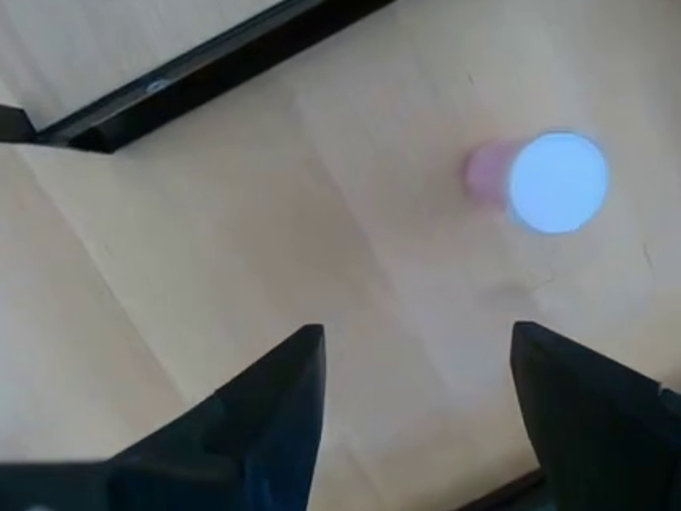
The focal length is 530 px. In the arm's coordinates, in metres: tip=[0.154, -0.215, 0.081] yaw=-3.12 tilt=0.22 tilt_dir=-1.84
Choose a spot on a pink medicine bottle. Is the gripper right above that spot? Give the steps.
Pink medicine bottle: pixel (543, 181)
Where the gripper would land: (385, 274)
Gap right in the image ~ 0.035 m
Gap up in the image ~ 0.035 m
Image right, in the arm's axes = (cos(yaw), sin(yaw)) = (cos(-3.12), sin(-3.12)) = (-1.000, -0.022)
Image up, in the arm's axes = (-sin(yaw), cos(yaw)) = (0.022, -1.000)
Move = gap right * image right + gap up * image up = 0.035 * (-1.000, -0.022) + 0.035 * (0.022, -1.000) = (-0.034, -0.036) m
Goal = tip + move = (0.154, -0.215) + (-0.034, -0.036) = (0.120, -0.251) m
Length of the move = sqrt((-0.034)**2 + (-0.036)**2) = 0.050 m
Lined up (within 0.02 m)? 0.050 >= 0.02, so no
